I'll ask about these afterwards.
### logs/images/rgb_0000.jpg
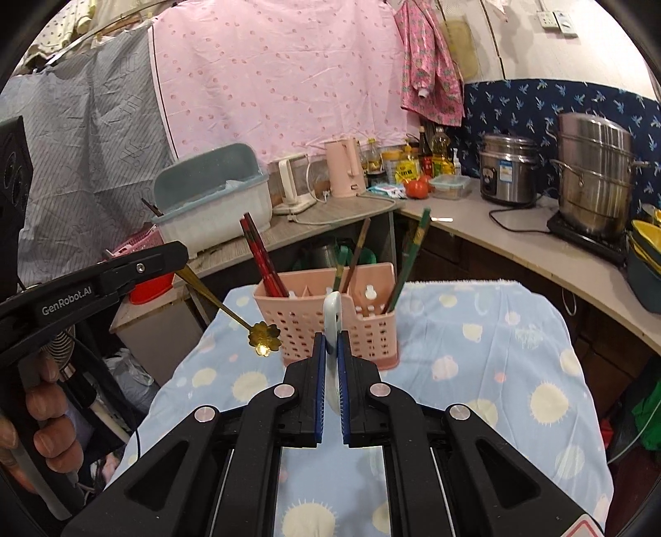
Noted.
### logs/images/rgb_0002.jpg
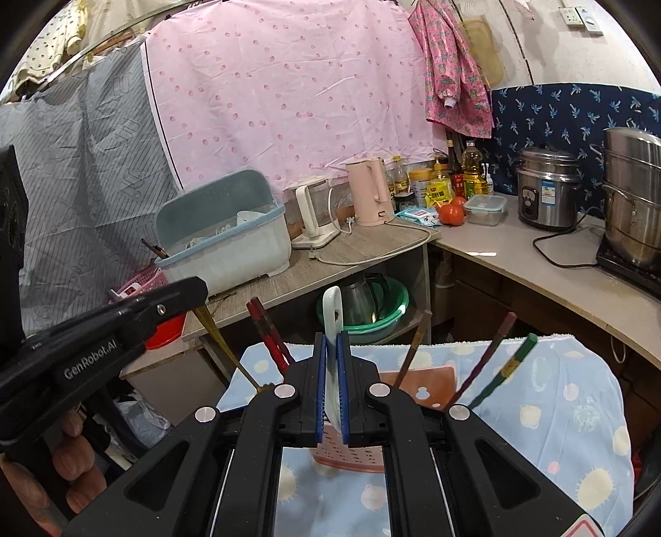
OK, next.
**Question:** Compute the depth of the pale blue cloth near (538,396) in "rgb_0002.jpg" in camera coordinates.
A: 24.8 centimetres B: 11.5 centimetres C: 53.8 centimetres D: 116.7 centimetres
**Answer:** A

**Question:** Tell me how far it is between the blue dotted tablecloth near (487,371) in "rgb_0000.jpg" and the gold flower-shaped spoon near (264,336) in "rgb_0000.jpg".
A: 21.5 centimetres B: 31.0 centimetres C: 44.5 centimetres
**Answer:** B

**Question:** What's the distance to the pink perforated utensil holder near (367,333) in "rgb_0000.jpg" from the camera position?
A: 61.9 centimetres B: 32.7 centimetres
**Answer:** B

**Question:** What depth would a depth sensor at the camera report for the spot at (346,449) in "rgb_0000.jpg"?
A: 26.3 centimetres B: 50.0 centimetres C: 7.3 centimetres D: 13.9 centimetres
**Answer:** A

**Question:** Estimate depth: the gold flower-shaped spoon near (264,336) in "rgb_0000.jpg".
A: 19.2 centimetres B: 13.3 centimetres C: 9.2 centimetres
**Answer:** A

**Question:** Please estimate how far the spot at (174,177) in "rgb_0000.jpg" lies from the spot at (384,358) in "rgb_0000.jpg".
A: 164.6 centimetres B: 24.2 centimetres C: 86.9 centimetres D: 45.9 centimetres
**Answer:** C

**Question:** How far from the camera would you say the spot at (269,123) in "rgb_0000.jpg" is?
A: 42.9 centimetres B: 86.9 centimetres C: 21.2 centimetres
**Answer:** B

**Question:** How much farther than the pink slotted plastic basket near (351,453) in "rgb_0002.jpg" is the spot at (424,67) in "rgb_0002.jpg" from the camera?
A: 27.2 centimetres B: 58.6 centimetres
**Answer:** B

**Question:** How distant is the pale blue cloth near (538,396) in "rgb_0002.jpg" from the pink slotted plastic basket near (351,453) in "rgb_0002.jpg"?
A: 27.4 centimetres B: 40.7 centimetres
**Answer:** A

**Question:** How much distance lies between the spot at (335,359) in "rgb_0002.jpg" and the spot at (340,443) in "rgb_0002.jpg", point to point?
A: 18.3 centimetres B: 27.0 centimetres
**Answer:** A

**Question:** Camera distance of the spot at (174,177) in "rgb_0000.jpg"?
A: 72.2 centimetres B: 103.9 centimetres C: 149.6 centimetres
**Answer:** A

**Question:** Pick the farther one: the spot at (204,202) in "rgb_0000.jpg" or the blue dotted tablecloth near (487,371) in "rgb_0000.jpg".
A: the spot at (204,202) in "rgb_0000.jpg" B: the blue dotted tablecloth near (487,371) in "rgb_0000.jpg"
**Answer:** A

